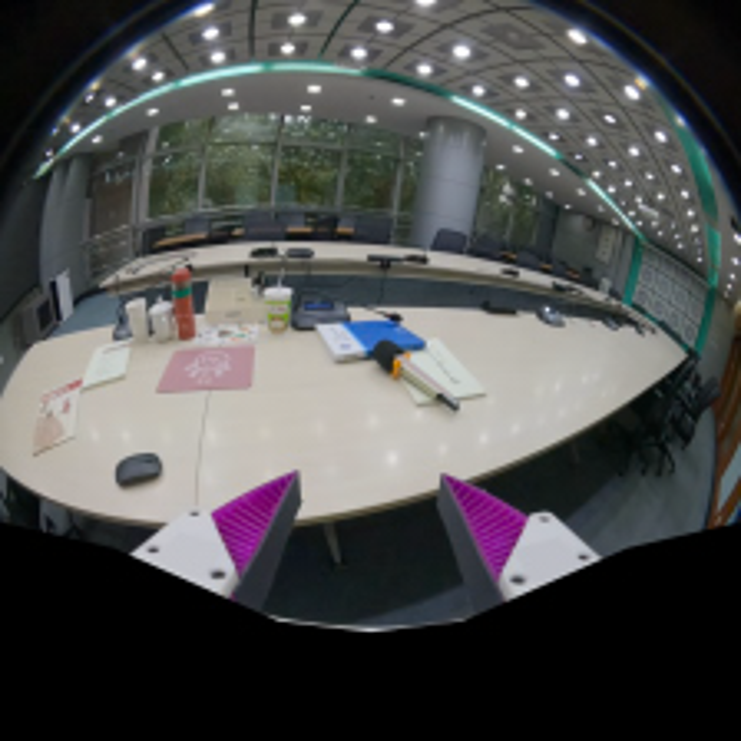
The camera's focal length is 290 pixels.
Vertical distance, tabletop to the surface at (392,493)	0 cm
